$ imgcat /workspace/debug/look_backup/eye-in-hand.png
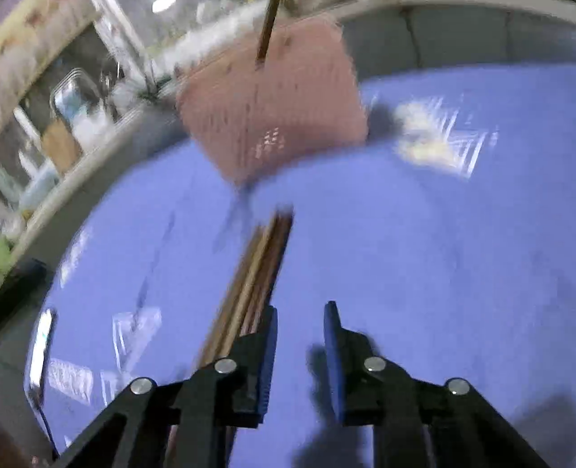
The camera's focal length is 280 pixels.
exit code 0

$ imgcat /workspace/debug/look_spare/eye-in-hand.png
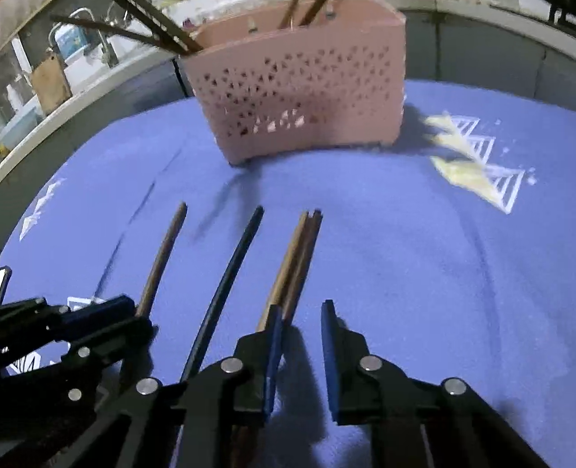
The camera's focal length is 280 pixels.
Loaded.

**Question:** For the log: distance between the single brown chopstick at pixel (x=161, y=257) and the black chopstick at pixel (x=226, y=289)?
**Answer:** Around 6.3 centimetres.

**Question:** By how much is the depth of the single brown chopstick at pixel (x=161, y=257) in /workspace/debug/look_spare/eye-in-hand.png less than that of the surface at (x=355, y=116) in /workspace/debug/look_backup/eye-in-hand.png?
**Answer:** 4.6 centimetres.

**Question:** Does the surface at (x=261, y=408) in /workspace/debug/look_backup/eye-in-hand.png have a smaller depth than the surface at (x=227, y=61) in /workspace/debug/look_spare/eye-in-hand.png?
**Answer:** Yes.

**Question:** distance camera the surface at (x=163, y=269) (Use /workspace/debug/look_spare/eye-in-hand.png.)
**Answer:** Around 18.0 centimetres.

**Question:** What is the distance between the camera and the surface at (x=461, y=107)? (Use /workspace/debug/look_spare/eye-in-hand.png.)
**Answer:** Around 24.4 centimetres.

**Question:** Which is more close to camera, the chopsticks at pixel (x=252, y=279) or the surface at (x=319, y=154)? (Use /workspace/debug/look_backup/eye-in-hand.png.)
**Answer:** The chopsticks at pixel (x=252, y=279).

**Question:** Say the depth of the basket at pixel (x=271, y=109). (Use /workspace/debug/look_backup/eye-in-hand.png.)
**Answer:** Around 22.0 centimetres.

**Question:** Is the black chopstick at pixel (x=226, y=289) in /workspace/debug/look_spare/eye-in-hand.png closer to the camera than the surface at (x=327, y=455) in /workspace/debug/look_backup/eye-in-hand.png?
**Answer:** No.

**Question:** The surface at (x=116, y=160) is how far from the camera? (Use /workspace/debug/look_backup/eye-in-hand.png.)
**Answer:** Around 68.0 centimetres.

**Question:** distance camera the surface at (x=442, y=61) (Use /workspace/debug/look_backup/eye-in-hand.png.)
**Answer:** Around 61.3 centimetres.

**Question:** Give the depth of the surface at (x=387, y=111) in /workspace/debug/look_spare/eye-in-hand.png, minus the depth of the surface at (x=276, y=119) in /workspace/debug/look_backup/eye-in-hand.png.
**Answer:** -3.8 centimetres.

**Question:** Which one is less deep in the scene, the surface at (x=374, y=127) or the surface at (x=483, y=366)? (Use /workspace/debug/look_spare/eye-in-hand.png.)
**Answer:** The surface at (x=483, y=366).

